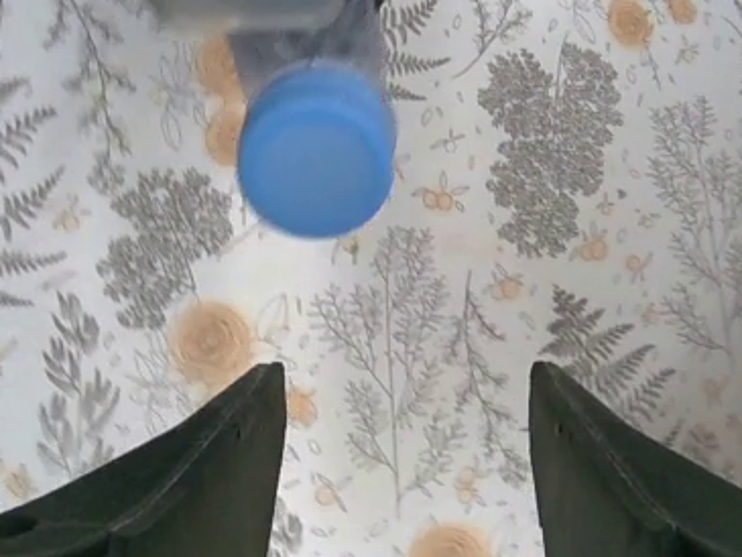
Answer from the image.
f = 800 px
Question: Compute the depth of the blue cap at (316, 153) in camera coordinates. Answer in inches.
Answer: 6.3 in.

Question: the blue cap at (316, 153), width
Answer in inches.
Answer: 1.2 in.

